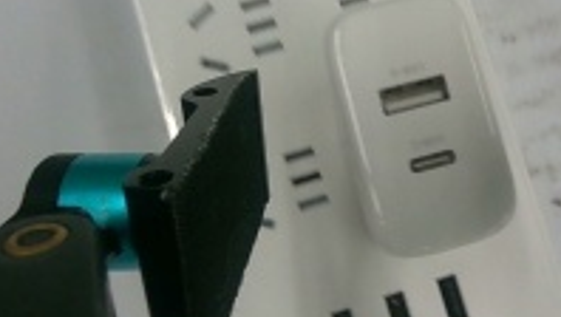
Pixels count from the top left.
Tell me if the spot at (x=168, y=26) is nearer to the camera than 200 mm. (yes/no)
Yes.
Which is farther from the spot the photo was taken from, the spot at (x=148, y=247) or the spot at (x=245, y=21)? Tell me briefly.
Looks like the spot at (x=245, y=21).
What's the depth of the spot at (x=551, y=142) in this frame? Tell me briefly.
I'd estimate 180 mm.
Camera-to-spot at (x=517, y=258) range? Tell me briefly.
I'd say 150 mm.
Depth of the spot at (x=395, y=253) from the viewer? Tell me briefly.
Estimated at 151 mm.
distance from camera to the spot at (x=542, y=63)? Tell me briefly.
About 183 mm from the camera.
